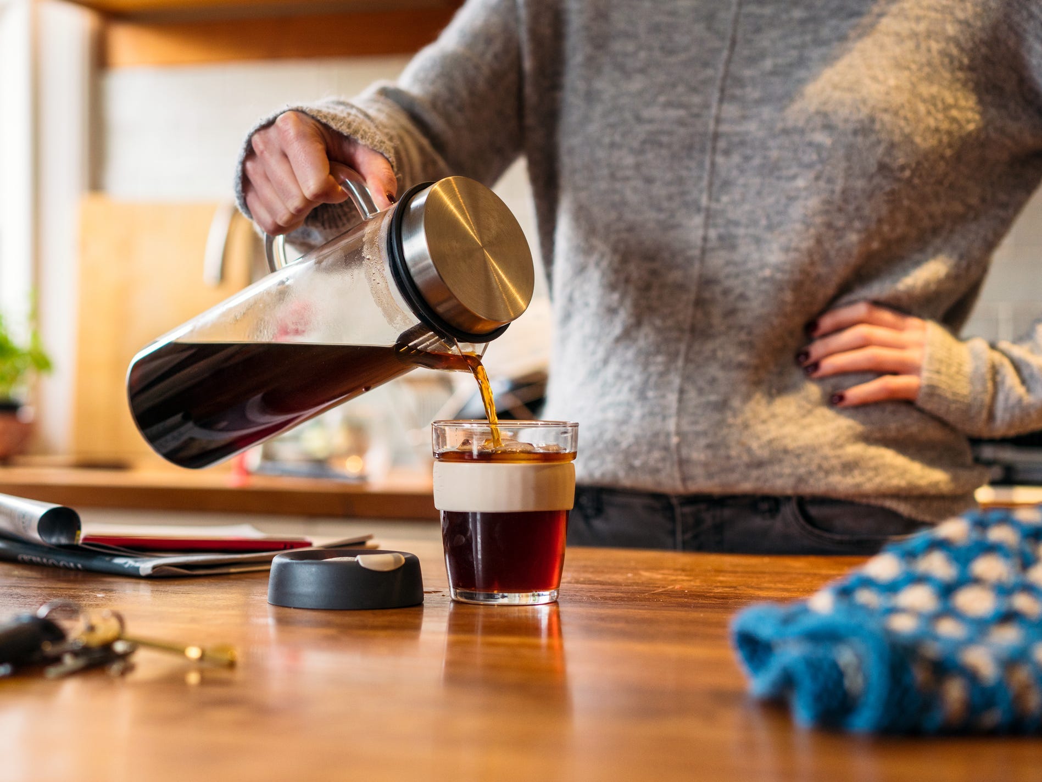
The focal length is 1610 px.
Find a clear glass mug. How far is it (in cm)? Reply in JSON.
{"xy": [503, 507], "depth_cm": 96.9}
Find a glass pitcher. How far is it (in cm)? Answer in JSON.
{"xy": [336, 320], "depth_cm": 99.4}
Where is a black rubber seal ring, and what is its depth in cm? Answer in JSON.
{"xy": [411, 284], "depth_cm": 95.2}
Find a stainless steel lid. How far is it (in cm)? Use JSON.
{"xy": [466, 255], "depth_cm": 96.0}
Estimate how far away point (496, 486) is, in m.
0.967
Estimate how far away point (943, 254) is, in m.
1.361
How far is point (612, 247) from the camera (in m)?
1.379
